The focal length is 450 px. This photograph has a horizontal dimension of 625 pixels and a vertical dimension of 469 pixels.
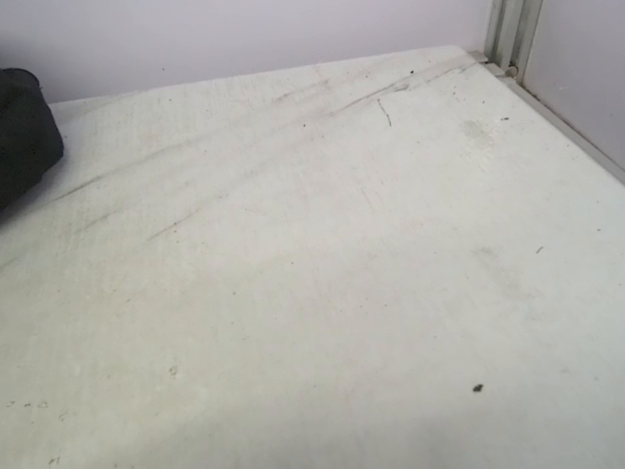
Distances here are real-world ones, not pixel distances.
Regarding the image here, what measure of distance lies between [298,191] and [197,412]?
138 millimetres

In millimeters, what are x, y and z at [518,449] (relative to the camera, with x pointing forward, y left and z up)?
(154, -75, -73)

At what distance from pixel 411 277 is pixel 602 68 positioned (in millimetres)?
245

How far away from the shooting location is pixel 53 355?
19.6 centimetres

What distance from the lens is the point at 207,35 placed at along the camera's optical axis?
38.7 centimetres

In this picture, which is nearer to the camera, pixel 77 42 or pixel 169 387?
pixel 169 387

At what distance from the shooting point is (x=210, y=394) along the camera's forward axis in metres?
0.178

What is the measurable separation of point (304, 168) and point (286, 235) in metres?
0.060

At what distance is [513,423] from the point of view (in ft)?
0.530

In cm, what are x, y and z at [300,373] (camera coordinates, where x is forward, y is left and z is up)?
(18.3, 0.4, -5.4)

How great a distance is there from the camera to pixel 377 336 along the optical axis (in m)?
0.194

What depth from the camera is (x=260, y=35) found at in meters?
0.396

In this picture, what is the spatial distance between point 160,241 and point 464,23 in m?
0.349

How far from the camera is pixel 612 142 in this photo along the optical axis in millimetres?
330

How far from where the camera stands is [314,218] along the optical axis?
0.254 m

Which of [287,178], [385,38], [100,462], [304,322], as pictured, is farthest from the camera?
[385,38]

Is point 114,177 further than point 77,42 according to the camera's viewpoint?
No

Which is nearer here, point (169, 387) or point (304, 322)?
point (169, 387)

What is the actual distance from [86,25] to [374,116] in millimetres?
229

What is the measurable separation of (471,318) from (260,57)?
0.299 metres

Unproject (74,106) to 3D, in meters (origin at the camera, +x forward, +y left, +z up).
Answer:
(0.363, 0.182, 0.090)

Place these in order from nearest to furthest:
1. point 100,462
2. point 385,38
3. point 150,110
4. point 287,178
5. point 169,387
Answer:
point 100,462 < point 169,387 < point 287,178 < point 150,110 < point 385,38

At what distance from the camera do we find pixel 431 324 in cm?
19.7
